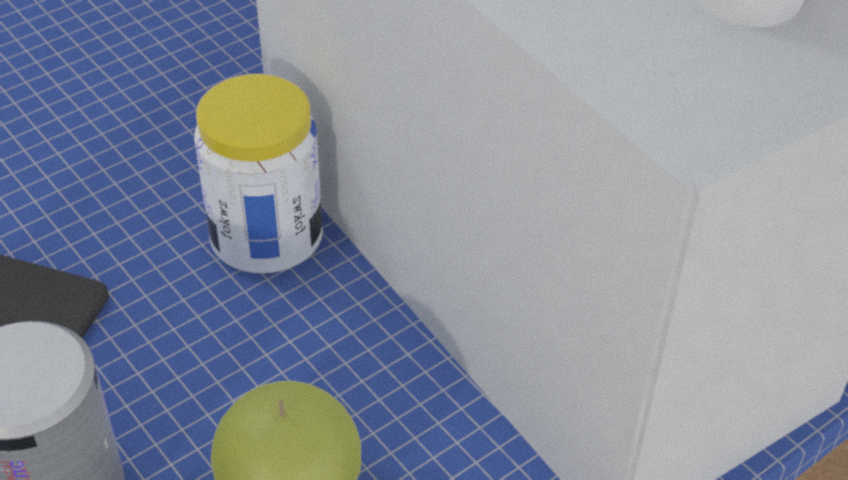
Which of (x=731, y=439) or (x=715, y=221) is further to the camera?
(x=731, y=439)

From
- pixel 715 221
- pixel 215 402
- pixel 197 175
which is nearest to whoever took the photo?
pixel 715 221

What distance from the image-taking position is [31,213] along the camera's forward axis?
0.878 meters

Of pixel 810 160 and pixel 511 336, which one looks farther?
pixel 511 336

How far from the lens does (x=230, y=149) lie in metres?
0.765

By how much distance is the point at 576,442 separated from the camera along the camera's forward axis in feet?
2.293

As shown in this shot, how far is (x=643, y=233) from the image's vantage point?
0.561 metres

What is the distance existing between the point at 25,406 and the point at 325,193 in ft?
0.962

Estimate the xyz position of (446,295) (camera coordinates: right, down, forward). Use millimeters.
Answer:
(13, 33, 767)

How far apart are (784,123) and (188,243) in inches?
17.37

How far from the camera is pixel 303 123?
77.7cm

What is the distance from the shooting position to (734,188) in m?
0.535

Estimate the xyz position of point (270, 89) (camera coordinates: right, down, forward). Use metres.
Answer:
(-0.094, -0.092, 0.796)

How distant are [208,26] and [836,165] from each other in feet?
1.930

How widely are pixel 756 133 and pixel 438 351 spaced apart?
307 mm

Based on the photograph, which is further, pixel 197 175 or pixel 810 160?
pixel 197 175

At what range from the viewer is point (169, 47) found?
3.304 ft

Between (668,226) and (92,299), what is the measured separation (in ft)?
1.359

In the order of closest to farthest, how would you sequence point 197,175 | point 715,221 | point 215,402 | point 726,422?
point 715,221, point 726,422, point 215,402, point 197,175

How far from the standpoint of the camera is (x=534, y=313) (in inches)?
26.76

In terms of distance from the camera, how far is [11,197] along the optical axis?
2.916ft

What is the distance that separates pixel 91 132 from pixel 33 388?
33.8 centimetres

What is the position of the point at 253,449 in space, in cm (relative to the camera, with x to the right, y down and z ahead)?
(-8.7, 10.7, 66.4)
